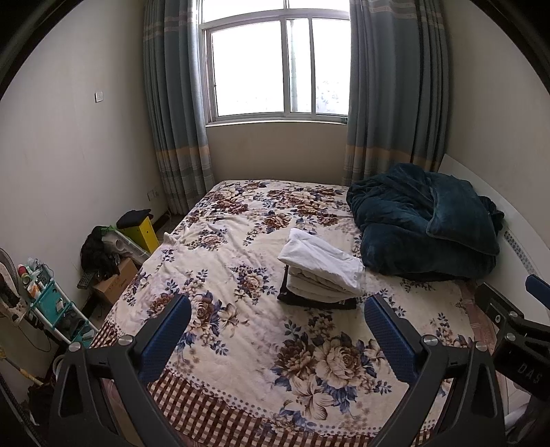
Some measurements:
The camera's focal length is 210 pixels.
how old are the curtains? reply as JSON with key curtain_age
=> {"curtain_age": "can't tell from the photo"}
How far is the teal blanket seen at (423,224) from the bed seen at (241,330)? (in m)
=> 0.95 m.
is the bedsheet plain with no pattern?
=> No, the bedsheet has a floral pattern.
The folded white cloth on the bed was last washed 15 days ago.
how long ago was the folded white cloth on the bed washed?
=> It was last washed 15 days ago.
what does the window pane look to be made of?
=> Clear glass
